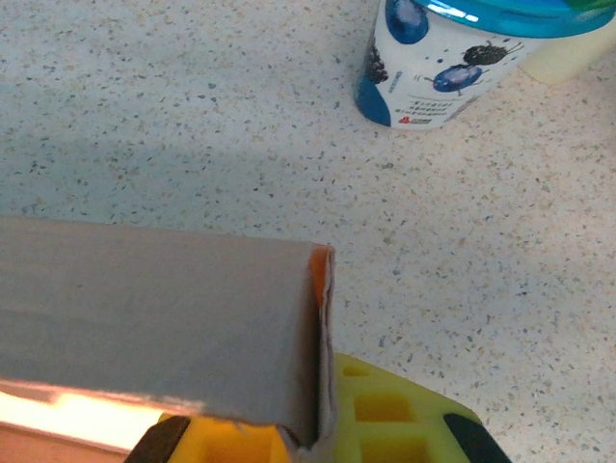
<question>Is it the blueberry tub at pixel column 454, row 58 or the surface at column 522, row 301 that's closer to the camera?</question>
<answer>the blueberry tub at pixel column 454, row 58</answer>
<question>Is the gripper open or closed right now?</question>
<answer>The cardboard hides part of the yellow gripper, so I can't tell for sure whether it's open or closed.</answer>
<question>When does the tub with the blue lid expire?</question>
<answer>Can't tell from the photo.</answer>
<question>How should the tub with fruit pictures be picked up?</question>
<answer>Gently by its sides, keeping it upright.</answer>
